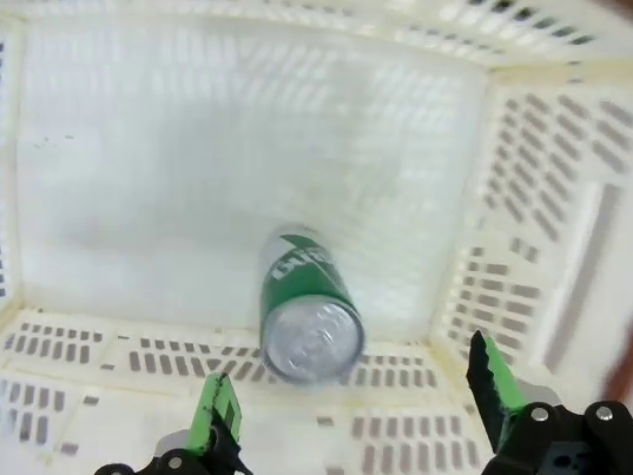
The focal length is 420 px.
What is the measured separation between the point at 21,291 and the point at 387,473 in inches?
12.53

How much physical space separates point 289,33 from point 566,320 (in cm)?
24.9

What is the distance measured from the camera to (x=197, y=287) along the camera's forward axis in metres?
0.322

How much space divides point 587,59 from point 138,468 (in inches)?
12.22

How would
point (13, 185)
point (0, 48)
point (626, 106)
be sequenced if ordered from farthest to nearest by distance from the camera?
point (13, 185) → point (0, 48) → point (626, 106)

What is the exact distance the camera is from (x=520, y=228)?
249 millimetres

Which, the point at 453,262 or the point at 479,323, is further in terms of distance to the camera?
the point at 453,262

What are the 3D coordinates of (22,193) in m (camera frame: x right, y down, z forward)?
(-0.233, -0.039, 0.282)

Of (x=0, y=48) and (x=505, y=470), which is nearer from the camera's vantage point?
(x=505, y=470)

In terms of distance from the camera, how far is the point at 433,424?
24.9 cm

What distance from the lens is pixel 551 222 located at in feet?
0.708

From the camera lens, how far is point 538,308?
0.217m

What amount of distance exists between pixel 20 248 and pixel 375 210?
291 mm

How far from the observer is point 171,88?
276mm

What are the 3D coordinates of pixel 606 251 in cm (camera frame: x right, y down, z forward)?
(13.4, 0.4, 16.6)

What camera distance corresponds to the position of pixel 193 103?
0.281 meters

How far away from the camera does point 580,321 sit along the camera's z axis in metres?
0.177

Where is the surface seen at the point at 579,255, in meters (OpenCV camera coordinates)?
(0.132, 0.007, 0.187)

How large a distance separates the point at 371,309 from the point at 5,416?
0.281 meters

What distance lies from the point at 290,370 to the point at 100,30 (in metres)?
0.264

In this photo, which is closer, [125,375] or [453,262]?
[125,375]

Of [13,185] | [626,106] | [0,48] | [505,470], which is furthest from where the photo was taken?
[13,185]

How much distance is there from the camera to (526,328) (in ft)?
0.736
